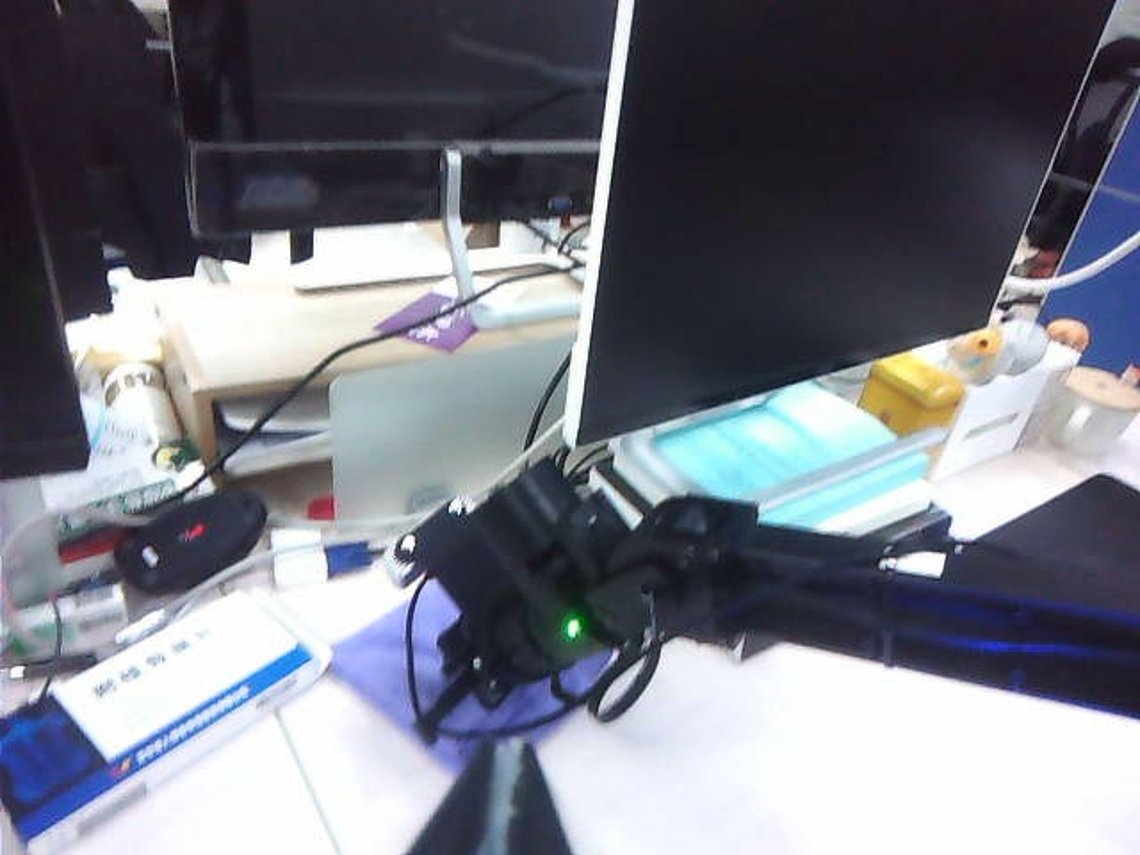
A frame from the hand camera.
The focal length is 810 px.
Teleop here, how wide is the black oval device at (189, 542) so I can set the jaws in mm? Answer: roughly 63 mm
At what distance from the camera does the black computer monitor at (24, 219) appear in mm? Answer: roughly 335 mm
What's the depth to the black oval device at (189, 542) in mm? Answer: roughly 634 mm
